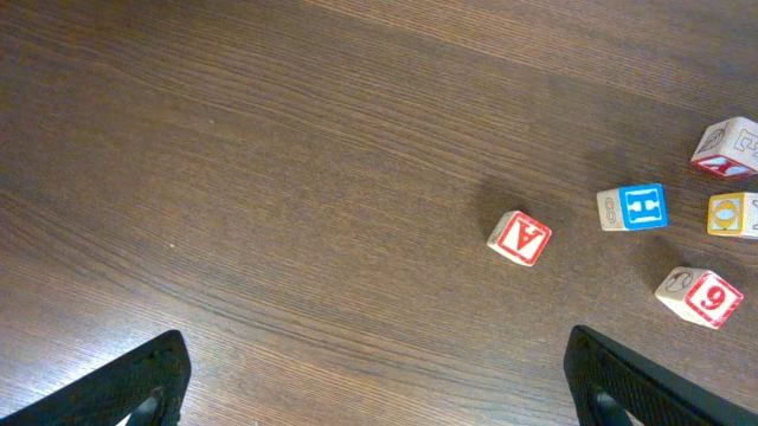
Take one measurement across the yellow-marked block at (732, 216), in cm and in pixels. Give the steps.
True span ≈ 3.0 cm
Edge pixels: (732, 193), (732, 236)
Span in the image = 236 − 193 = 43 px
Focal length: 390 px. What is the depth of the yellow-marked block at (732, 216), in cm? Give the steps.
Depth = focal length × true span ÷ span in the image = 390 × 3.0 ÷ 43 = 27.2 cm
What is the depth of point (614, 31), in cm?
30.8
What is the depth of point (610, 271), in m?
0.296
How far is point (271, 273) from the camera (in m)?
0.310
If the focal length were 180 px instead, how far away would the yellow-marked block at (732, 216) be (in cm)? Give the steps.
Depth = focal length × true span ÷ span in the image = 180 × 3.0 ÷ 43 = 12.6 cm
